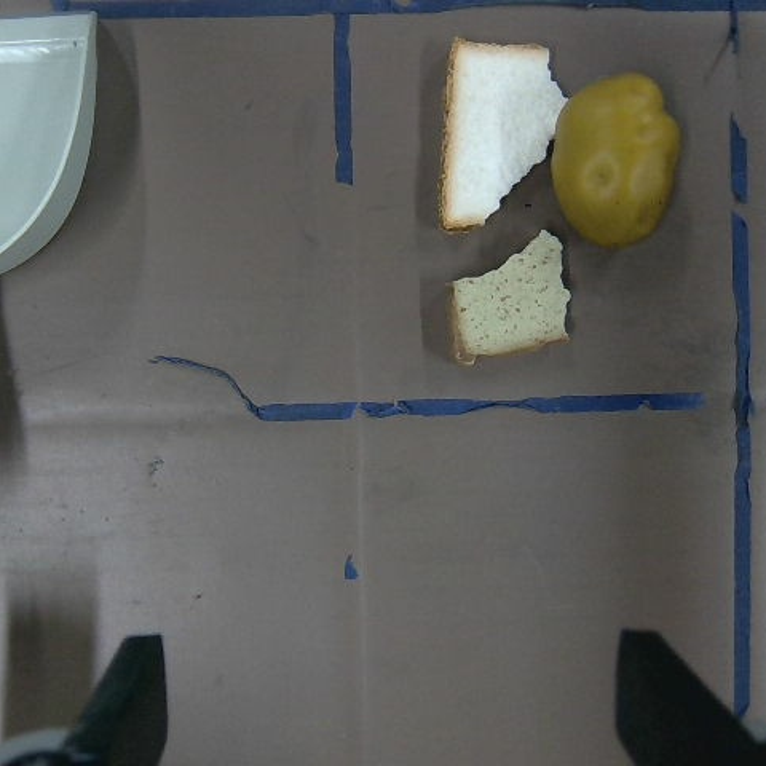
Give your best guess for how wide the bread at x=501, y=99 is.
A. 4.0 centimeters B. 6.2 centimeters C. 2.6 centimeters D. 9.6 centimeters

B.

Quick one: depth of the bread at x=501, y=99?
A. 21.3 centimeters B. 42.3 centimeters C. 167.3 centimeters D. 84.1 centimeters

B.

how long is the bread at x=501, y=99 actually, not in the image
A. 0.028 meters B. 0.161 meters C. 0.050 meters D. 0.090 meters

D.

